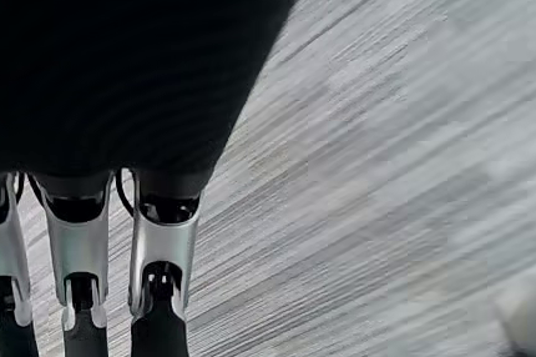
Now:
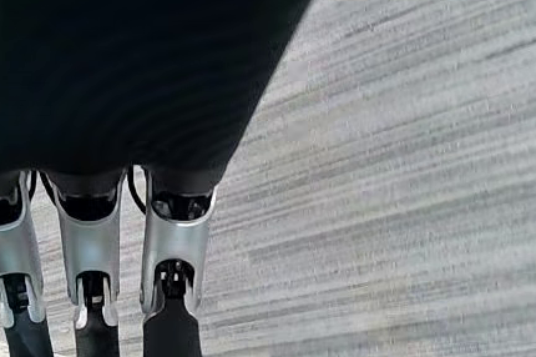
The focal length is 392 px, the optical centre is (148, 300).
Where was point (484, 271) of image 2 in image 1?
[384, 217]
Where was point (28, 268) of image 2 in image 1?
moved
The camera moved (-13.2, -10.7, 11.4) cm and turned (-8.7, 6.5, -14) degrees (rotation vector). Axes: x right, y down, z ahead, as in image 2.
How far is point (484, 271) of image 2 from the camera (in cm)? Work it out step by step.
Same point in image 1: (384, 217)
Lens distortion: small
With the camera's turn undone = (384, 217) rotated by (8.7, -6.5, 14) degrees = (353, 214)
Shift in x = 353 - 484 = -131 px
Pixels from centre = 353 - 148 = 205 px
Depth = (focal length · move right - pixels from centre · move ahead) / shift = (392 · (-13.2) - 205 · 11.4) / (-131) = (-5174.4 - 2337) / (-131) = -7511.4 / (-131) = 57.3 cm
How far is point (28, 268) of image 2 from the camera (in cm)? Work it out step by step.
Same point in image 1: it moved, so can't triangulate
Depth ≈ 13.0 cm
